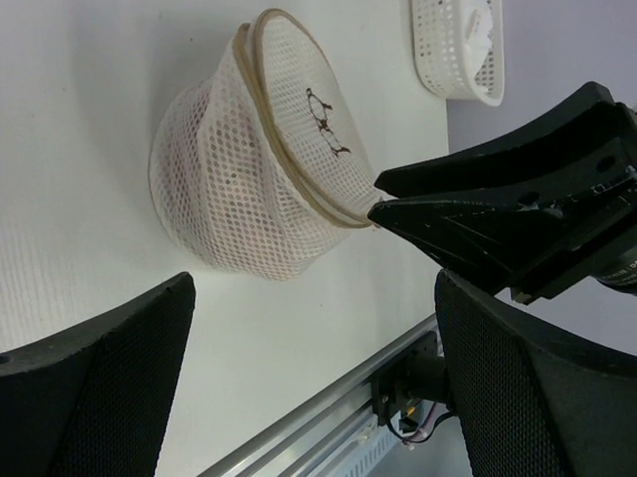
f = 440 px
To bring the basket at [446, 25] to the laundry bag at [262, 177], should the robot move it toward the left or the right side of the image?
Answer:
Left.
Does the laundry bag at [262, 177] have to move farther from or closer to the camera to get to the basket at [446, 25]?
Answer:
Farther.
Is the laundry bag at [262, 177] more than 0.08 meters wide from edge to edge?
Answer:
Yep.
